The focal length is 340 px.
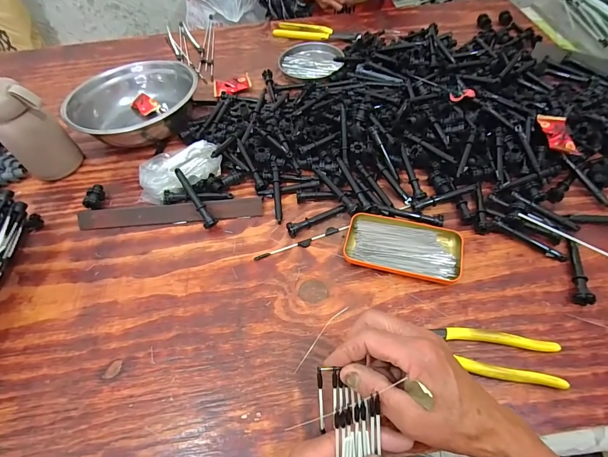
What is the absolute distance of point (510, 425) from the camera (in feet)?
0.805

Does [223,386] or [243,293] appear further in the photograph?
[243,293]

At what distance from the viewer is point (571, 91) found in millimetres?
598

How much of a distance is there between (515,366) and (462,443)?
16.5 cm

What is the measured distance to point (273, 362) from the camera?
378 millimetres

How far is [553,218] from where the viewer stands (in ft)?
1.485

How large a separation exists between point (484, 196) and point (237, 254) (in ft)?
1.199

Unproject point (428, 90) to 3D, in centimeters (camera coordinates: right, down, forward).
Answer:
(22.8, -25.1, 60.9)

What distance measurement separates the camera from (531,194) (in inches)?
18.51

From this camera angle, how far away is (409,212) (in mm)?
456

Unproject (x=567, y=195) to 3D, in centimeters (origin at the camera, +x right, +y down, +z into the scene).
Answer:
(38.9, -4.9, 49.0)

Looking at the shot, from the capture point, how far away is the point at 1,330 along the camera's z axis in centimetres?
42.5

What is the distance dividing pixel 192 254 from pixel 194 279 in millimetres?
39

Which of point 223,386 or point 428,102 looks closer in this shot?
point 223,386

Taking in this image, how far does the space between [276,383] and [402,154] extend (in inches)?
14.23

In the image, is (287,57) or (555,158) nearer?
(555,158)

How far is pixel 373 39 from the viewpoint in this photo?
740 mm

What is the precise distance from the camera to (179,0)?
1.605 metres

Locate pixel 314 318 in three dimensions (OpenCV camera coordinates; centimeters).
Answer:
(1.3, 10.8, 40.2)

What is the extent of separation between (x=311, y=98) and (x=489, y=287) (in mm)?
430

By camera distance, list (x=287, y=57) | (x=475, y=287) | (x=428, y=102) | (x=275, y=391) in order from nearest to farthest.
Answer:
(x=275, y=391)
(x=475, y=287)
(x=428, y=102)
(x=287, y=57)

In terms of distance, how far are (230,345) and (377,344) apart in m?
0.197

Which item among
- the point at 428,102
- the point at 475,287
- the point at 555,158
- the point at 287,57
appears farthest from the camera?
the point at 287,57
